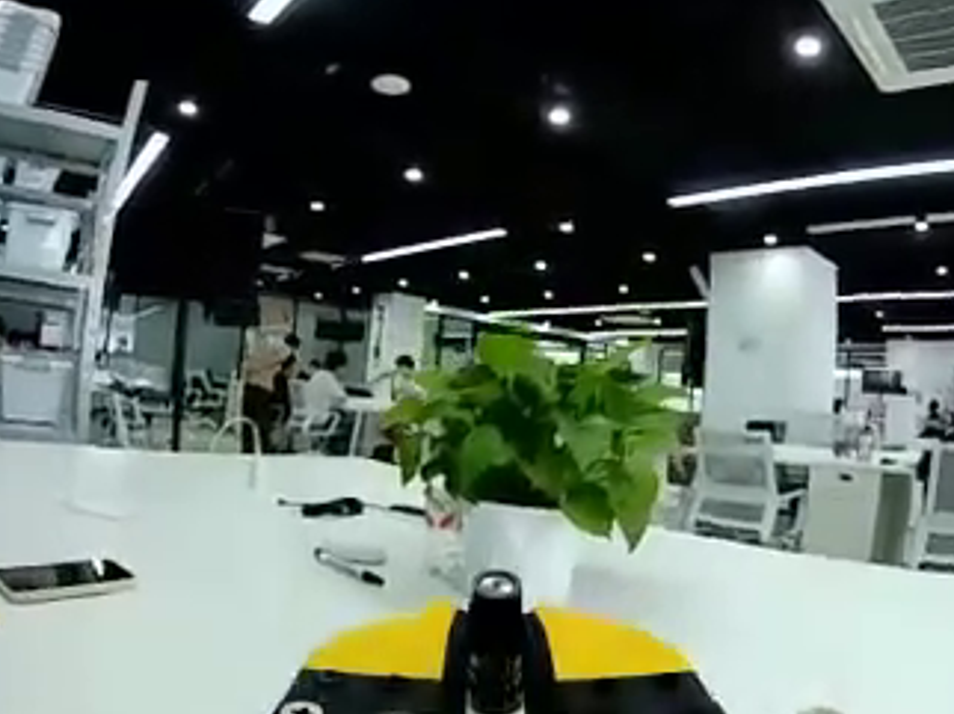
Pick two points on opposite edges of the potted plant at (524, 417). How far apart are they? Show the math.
True span ≈ 25.7 cm
Opposite edges: (478, 343), (599, 537)
Span in pixels = √((599 - 478)² + (537 - 343)²) = 229 px
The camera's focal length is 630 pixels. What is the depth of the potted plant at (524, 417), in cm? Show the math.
Depth = focal length × true span / span in pixels = 630 × 25.7 / 229 = 70.7 cm
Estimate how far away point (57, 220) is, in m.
1.951
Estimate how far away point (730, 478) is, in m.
3.186
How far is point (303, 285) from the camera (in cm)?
527.8
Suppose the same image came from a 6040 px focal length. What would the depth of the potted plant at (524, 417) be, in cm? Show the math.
Depth = focal length × true span / span in pixels = 6040 × 25.7 / 229 = 677.9 cm
